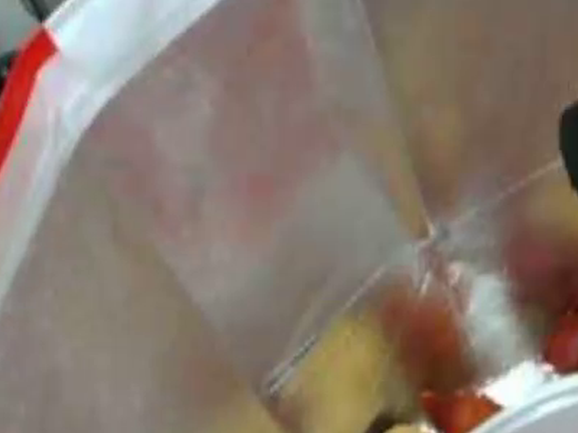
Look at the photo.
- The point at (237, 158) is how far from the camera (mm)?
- 235 millimeters
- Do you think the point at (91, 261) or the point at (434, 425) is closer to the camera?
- The point at (91, 261)
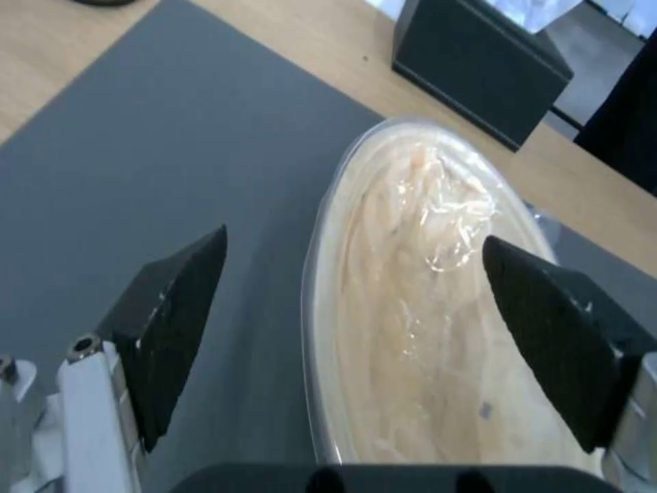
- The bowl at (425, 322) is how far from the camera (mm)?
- 207 millimeters
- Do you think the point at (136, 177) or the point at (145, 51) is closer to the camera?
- The point at (136, 177)
